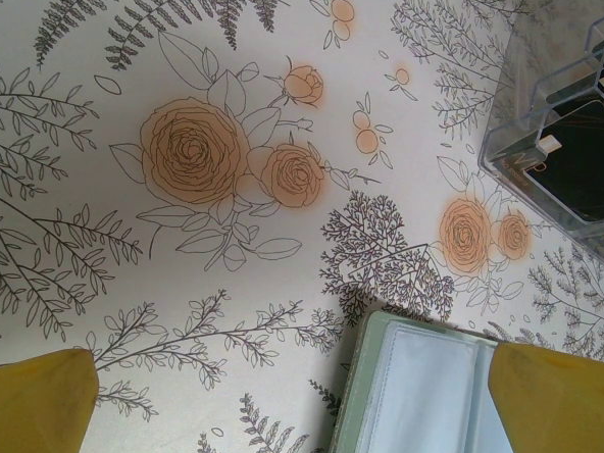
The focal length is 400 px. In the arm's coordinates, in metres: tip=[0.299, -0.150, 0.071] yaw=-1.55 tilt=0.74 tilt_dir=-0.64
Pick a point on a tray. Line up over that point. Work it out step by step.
Tray: pixel (532, 127)
Spot straight below the gripper: (214, 329)
Gap right in the image ≈ 0.171 m
Gap up in the image ≈ 0.096 m
Image right, in the arm's axes = (cos(yaw), sin(yaw)) = (cos(-1.55), sin(-1.55)) = (0.021, -1.000)
Image up, in the arm's axes = (-sin(yaw), cos(yaw)) = (1.000, 0.021)
Move = gap right × image right + gap up × image up = 0.171 × (0.021, -1.000) + 0.096 × (1.000, 0.021) = (0.100, -0.169) m
Target = tip + move = (0.299, -0.150) + (0.100, -0.169) = (0.399, -0.319) m
Distance to move = √(0.100² + (-0.169)²) = 0.196 m
Already lined up (within 0.02 m)? 0.196 ≥ 0.02, so no
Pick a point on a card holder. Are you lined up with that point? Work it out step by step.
Card holder: pixel (414, 402)
Spot straight below the gripper: (214, 329)
Gap right in the image ≈ 0.089 m
Gap up in the image ≈ -0.038 m
Image right, in the arm's axes = (cos(yaw), sin(yaw)) = (cos(-1.55), sin(-1.55)) = (0.021, -1.000)
Image up, in the arm's axes = (-sin(yaw), cos(yaw)) = (1.000, 0.021)
Move = gap right × image right + gap up × image up = 0.089 × (0.021, -1.000) + (-0.038) × (1.000, 0.021) = (-0.036, -0.090) m
Target = tip + move = (0.299, -0.150) + (-0.036, -0.090) = (0.263, -0.240) m
Distance to move = √((-0.036)² + (-0.090)²) = 0.097 m
Lined up (within 0.02 m)? 0.097 ≥ 0.02, so no
